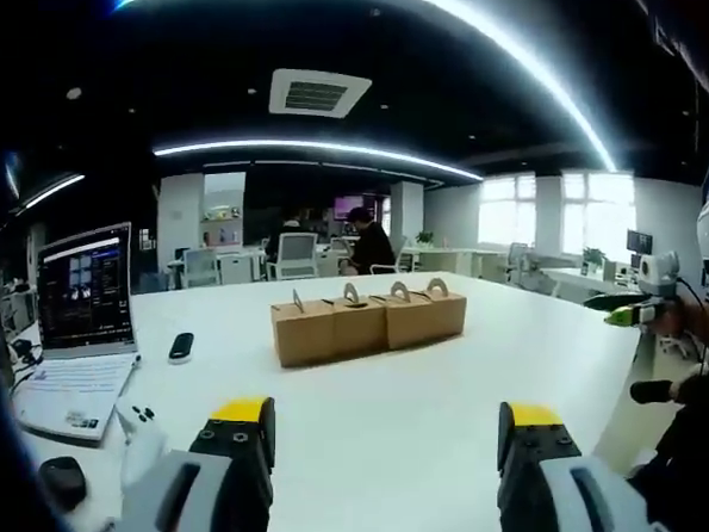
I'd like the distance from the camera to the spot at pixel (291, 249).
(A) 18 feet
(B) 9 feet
B
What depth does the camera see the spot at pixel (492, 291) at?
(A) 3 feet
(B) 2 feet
A
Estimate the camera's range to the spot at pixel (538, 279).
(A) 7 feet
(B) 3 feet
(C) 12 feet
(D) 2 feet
C
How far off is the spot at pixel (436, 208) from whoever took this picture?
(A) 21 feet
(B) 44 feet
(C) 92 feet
A
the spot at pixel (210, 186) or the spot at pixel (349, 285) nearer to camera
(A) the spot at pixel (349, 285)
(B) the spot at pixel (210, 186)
A
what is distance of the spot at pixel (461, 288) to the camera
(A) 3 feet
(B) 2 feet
A
